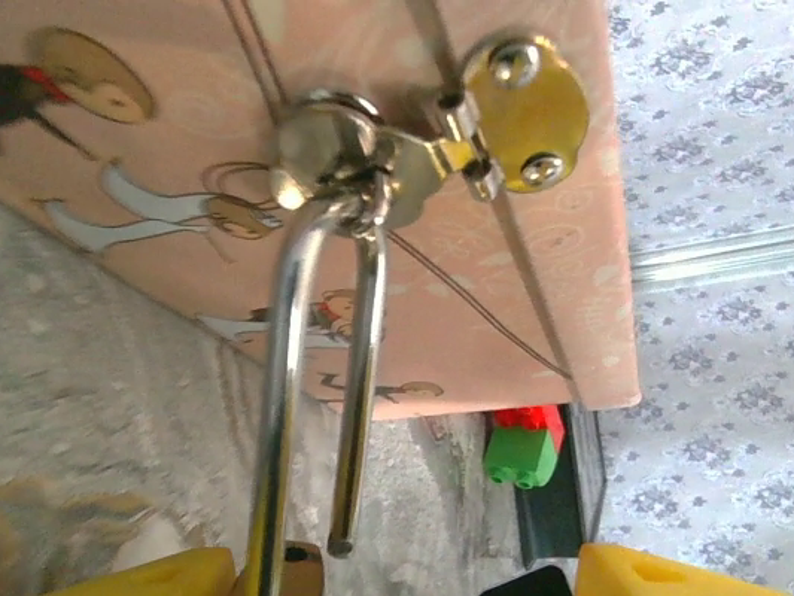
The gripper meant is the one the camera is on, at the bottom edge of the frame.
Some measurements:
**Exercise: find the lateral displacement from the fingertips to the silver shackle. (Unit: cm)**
left: 0.6 cm

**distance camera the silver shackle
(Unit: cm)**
7.0 cm

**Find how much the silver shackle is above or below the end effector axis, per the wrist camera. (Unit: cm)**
up: 5.7 cm

